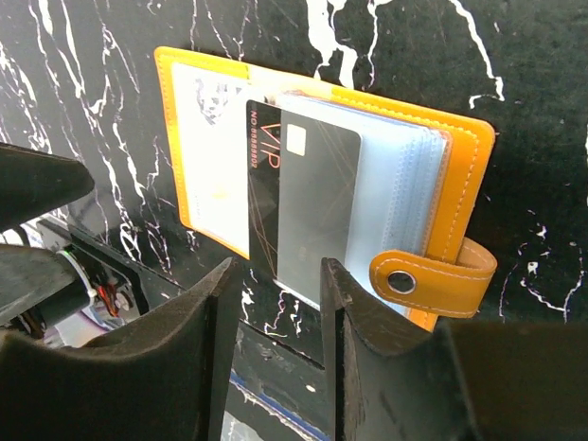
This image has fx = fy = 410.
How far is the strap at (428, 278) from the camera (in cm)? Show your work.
True size ~ 3.8 cm
Endpoints: (370, 278), (490, 278)
Apparent size = 490 - 370 = 120 px
Distance from the camera = focal length * true size / apparent size = 410 * 3.8 / 120 = 13.0 cm
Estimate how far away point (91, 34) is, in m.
0.241
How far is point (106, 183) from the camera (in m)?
0.314
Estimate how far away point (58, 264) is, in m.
0.122
